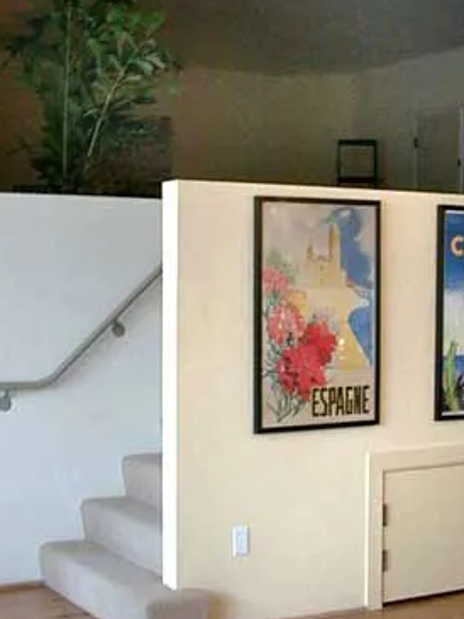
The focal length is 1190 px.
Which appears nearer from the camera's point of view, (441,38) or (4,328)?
(4,328)

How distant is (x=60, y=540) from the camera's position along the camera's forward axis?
5.69m

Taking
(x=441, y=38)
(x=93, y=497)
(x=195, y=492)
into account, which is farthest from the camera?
(x=441, y=38)

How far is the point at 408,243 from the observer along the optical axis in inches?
211

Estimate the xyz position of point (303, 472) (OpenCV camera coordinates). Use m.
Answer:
(0.31, 0.70, 5.07)

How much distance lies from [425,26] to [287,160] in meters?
2.07

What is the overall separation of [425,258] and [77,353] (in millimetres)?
1695

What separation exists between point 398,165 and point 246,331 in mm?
5571

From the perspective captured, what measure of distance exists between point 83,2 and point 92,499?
8.19 feet

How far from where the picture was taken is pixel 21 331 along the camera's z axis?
5585mm

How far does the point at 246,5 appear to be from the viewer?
856cm

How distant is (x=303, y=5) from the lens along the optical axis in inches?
338

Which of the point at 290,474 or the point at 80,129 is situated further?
the point at 80,129

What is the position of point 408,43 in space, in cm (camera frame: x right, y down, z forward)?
(142, -213, 953)

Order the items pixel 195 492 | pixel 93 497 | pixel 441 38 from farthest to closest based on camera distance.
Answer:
pixel 441 38
pixel 93 497
pixel 195 492

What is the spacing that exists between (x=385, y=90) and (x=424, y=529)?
5.81 meters

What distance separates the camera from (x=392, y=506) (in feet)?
17.4

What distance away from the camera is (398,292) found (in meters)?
5.35

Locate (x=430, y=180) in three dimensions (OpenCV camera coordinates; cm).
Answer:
(163, -105, 970)

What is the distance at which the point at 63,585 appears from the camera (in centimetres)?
537

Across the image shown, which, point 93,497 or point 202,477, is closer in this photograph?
point 202,477

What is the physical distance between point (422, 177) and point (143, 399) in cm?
472

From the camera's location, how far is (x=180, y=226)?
188 inches
